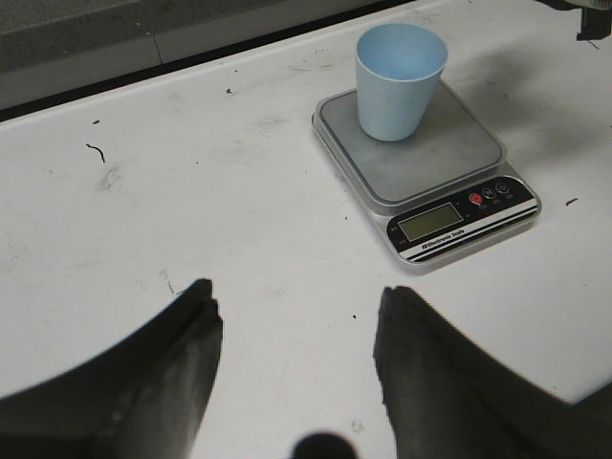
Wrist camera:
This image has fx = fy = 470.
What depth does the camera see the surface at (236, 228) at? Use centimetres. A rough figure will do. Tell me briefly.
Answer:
43 cm or so.
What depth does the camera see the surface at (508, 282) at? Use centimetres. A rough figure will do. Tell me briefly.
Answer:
40 cm or so.
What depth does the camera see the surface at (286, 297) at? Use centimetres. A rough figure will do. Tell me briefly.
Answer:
39 cm or so.
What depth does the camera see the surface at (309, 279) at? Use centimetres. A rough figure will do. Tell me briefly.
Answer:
40 cm or so.
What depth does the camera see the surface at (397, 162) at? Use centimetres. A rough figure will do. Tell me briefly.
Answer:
43 cm or so.
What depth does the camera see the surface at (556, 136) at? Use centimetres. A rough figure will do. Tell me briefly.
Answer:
50 cm or so.
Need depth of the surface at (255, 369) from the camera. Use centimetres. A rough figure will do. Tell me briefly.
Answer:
Roughly 36 cm from the viewpoint.
